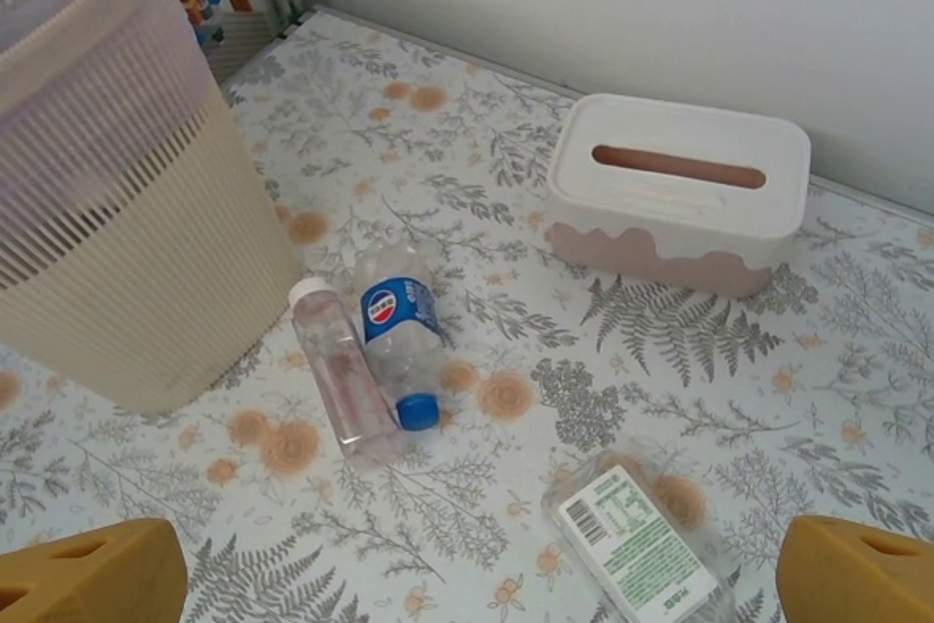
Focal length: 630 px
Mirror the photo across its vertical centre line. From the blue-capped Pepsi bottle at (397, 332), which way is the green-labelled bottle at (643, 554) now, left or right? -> left
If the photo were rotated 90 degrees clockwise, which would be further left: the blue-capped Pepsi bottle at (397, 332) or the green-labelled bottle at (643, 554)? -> the green-labelled bottle
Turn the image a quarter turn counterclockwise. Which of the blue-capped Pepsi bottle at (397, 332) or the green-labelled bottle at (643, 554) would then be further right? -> the green-labelled bottle
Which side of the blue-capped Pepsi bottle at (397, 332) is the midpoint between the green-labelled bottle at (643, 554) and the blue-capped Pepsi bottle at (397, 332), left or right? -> right
